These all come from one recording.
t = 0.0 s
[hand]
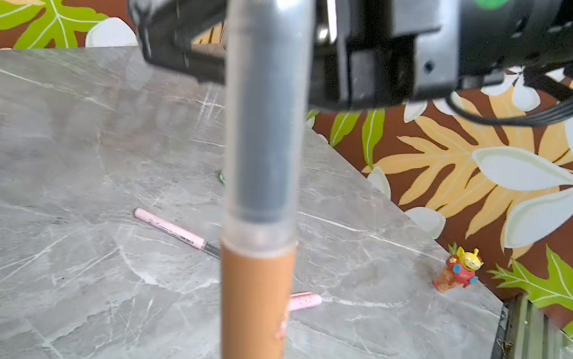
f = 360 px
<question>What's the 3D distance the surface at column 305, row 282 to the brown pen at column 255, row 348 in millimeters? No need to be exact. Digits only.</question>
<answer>384</answer>
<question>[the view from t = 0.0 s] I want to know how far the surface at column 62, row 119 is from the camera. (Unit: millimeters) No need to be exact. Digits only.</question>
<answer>417</answer>
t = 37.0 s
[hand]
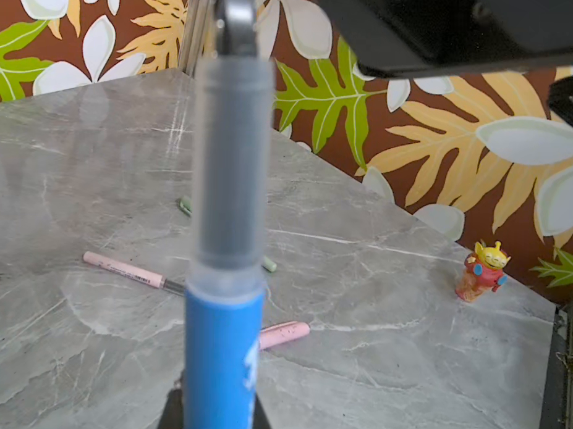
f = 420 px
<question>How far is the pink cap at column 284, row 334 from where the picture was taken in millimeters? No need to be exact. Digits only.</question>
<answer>403</answer>
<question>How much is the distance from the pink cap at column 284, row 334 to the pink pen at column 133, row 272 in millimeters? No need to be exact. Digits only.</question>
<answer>154</answer>
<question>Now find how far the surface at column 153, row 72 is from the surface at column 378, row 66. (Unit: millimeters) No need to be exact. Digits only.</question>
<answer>725</answer>
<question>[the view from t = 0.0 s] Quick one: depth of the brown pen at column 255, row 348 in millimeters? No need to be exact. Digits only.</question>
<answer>58</answer>
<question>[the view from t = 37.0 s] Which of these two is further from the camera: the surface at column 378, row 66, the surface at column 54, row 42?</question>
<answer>surface at column 54, row 42</answer>
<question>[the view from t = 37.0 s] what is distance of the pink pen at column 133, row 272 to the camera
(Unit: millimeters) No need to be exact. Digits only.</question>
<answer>392</answer>
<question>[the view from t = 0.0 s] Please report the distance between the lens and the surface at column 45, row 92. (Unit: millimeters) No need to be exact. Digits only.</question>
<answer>437</answer>
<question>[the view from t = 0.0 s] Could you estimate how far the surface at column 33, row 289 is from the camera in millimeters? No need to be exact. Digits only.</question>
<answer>270</answer>
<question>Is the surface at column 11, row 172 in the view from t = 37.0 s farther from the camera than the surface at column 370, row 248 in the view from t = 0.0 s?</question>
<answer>no</answer>
